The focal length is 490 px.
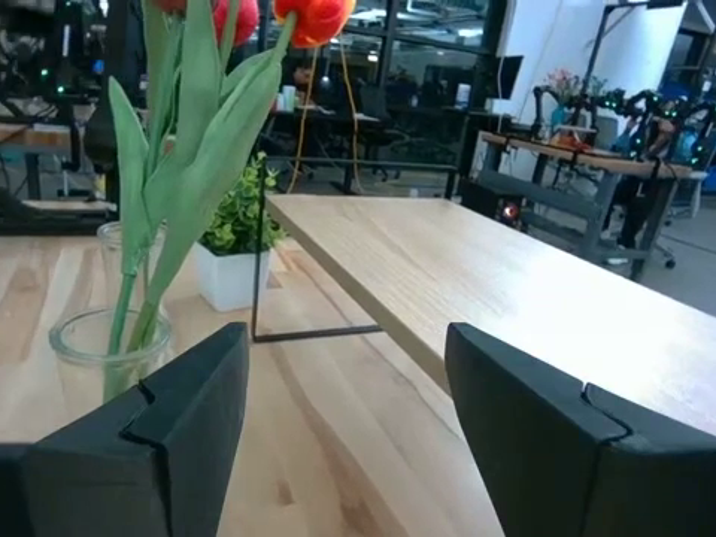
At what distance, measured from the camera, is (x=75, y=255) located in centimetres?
58.3

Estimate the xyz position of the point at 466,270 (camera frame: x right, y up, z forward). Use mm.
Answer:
(68, -1, 316)

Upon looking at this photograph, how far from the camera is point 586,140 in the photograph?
3.394 m

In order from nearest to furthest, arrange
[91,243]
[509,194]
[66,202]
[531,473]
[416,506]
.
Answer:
1. [531,473]
2. [416,506]
3. [91,243]
4. [66,202]
5. [509,194]

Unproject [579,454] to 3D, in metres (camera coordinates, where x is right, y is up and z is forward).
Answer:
(0.029, -0.025, 0.067)

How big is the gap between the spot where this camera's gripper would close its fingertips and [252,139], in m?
0.114

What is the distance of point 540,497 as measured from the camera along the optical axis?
0.076 m

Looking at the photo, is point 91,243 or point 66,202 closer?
point 91,243

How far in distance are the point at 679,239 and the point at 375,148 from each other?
277.4 cm

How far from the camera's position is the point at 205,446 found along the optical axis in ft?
0.235

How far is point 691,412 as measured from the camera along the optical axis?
199 mm

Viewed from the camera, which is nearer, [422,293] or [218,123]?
[218,123]

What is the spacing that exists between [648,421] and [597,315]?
0.230 m

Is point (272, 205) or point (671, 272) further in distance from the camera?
point (671, 272)

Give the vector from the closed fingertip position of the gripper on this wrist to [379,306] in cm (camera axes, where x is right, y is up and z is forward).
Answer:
(1.0, -0.1, 14.1)

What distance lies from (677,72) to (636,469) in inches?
191.81

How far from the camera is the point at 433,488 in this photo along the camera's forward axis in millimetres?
333

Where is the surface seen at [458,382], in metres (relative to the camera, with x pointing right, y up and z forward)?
(0.021, -0.024, 0.106)

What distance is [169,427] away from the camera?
0.197 ft

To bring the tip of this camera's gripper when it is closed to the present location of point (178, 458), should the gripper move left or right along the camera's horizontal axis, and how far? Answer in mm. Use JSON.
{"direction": "left", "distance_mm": 24}

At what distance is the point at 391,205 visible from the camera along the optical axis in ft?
1.484

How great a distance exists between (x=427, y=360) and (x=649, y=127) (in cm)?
348.5

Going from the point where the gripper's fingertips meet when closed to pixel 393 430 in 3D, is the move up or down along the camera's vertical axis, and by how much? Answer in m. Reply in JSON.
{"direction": "down", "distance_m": 0.107}

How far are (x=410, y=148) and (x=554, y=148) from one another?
185.0 centimetres

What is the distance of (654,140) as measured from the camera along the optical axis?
10.216 feet

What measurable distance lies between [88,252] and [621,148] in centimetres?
337.7

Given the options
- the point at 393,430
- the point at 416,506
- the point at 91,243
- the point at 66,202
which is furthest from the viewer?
the point at 66,202
